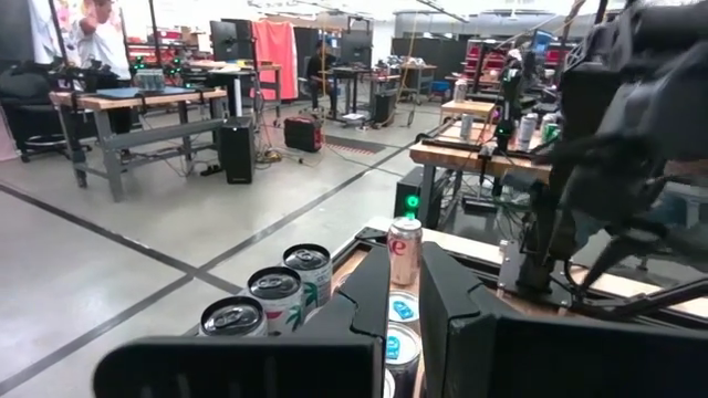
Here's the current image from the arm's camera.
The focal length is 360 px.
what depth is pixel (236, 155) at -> Roughly 360 cm.
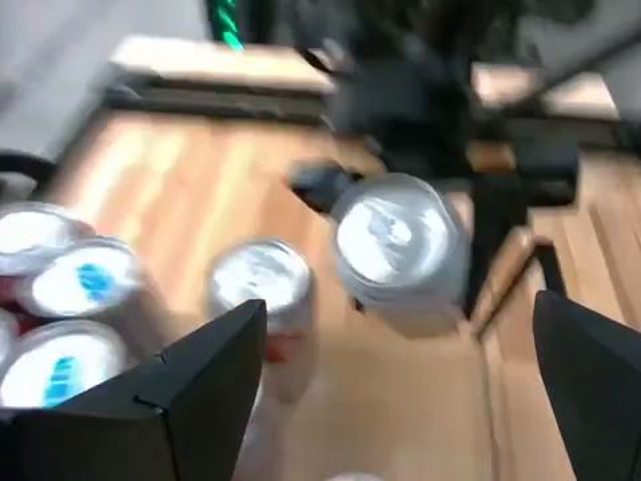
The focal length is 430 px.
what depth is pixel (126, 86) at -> Roughly 62 cm.
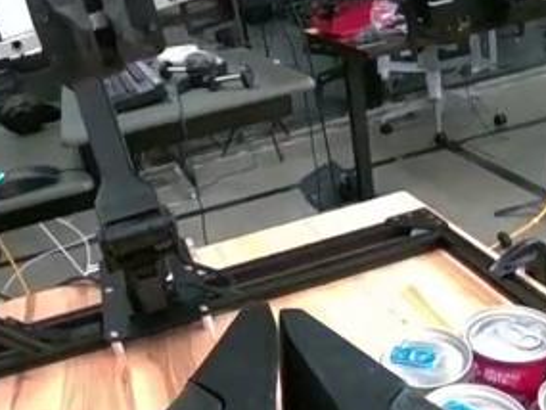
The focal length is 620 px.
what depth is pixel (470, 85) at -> Roughly 397 cm.
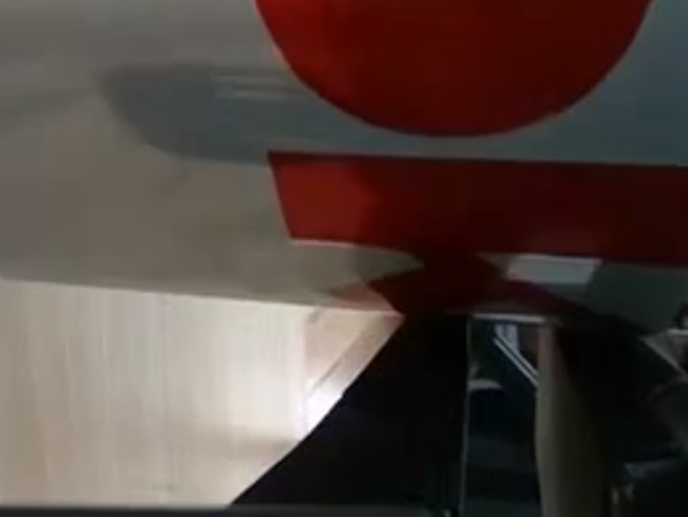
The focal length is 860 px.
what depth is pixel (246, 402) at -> Roughly 25 cm.
